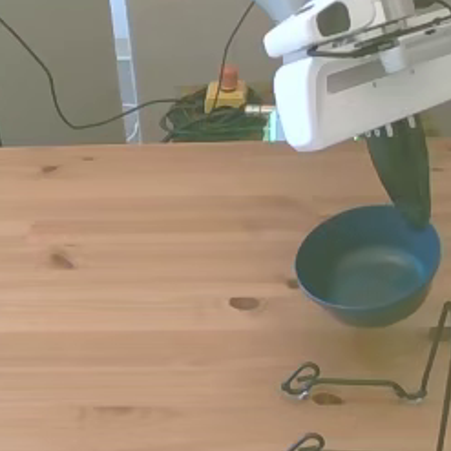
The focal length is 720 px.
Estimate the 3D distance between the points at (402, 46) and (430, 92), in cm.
4.7
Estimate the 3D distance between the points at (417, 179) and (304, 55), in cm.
15.6
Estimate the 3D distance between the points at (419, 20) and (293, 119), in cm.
15.3
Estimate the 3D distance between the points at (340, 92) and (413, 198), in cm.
11.9
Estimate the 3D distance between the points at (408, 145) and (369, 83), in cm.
6.9
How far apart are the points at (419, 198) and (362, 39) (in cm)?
14.8
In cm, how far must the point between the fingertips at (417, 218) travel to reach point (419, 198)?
2.0
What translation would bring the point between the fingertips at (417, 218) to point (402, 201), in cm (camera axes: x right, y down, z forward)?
-1.6, -1.5, -0.9
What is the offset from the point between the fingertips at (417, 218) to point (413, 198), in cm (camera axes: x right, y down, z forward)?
-0.8, -1.8, -1.6
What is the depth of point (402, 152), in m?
0.621
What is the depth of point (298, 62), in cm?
56.7
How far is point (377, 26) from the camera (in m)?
0.577
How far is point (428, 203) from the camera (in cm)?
63.3
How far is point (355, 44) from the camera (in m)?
0.578
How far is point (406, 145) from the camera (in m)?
0.625
